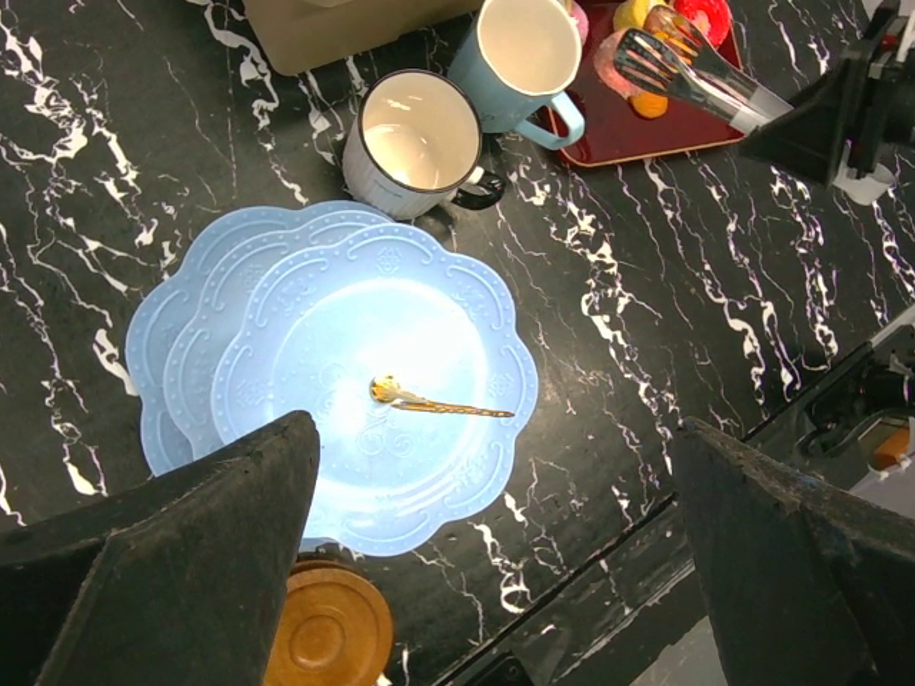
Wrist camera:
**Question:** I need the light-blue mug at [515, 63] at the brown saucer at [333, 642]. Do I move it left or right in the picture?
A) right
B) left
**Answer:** B) left

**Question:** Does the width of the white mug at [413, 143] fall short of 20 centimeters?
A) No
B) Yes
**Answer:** B) Yes

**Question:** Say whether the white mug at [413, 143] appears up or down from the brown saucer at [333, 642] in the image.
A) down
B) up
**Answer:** B) up

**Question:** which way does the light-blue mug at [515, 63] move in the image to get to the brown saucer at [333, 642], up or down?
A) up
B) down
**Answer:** B) down

